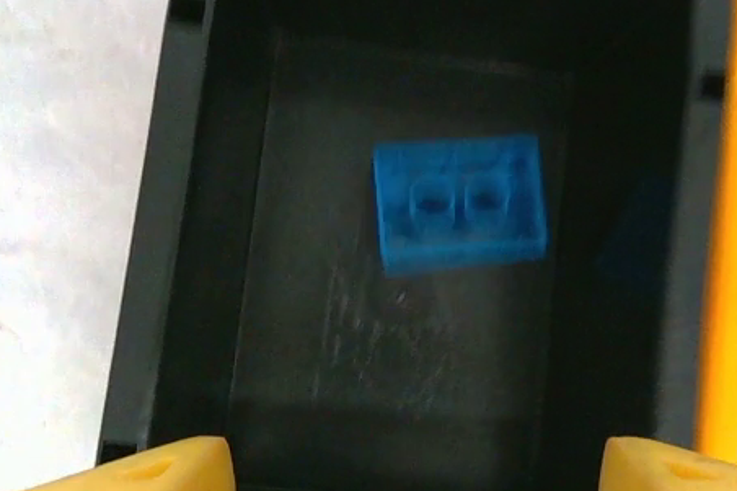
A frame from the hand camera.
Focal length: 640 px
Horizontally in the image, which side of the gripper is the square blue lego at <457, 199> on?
right
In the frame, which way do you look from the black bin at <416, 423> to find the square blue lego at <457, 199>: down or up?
up
